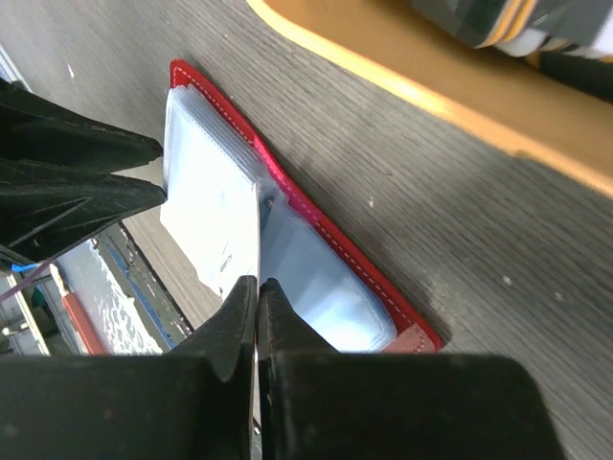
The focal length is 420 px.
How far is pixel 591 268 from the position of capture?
0.096 meters

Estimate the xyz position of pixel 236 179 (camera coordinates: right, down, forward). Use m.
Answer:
(-0.028, -0.020, 0.164)

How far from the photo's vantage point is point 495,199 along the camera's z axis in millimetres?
106

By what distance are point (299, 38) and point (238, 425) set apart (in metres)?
0.064

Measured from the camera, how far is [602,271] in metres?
0.095

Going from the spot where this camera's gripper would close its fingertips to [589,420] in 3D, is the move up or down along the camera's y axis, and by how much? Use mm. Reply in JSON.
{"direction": "down", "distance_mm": 27}

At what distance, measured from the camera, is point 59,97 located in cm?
36.9

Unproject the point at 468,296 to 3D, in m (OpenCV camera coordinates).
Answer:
(0.045, 0.019, 0.121)

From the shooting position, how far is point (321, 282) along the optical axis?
0.505 ft

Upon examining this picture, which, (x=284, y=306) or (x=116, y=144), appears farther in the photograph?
(x=116, y=144)

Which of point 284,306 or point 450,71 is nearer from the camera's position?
point 450,71

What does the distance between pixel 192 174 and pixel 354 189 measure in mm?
87

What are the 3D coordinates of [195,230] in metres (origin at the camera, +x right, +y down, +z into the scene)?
(-0.057, 0.000, 0.209)

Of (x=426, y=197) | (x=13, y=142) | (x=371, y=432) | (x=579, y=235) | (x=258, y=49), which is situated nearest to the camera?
(x=371, y=432)

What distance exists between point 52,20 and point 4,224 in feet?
0.694

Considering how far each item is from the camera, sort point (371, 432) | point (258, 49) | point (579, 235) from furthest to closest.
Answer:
point (258, 49), point (579, 235), point (371, 432)

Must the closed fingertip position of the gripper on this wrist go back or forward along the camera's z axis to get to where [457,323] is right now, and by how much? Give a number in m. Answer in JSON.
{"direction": "back", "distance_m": 0.020}

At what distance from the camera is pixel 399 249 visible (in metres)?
0.134

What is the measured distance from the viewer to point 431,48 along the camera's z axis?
74mm

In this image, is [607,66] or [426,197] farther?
[426,197]

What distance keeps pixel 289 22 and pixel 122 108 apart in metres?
0.227

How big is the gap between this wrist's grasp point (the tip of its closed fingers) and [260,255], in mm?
22

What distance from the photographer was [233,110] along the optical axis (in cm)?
16.8

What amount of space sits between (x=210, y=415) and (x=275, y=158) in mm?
127

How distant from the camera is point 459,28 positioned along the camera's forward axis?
2.70 inches

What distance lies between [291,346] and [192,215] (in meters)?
0.138

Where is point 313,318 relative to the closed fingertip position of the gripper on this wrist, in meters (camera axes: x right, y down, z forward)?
(0.021, 0.014, 0.014)
